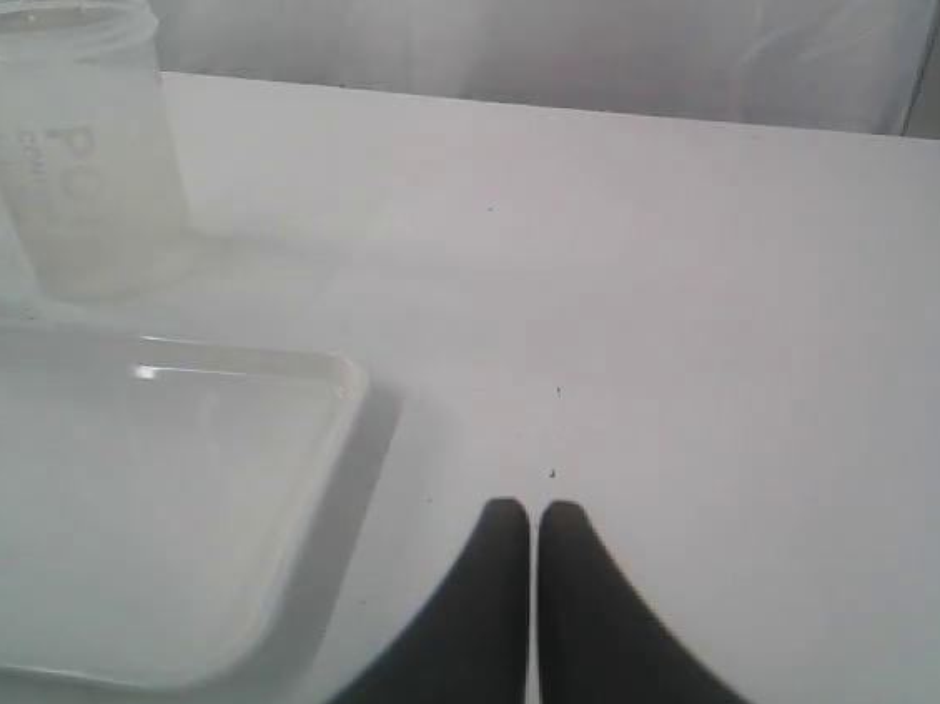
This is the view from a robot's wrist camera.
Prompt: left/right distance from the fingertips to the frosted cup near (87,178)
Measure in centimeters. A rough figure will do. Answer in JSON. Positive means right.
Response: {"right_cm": -22}

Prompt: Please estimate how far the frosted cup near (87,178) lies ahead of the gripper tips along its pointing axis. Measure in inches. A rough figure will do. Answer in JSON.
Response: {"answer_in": 13}

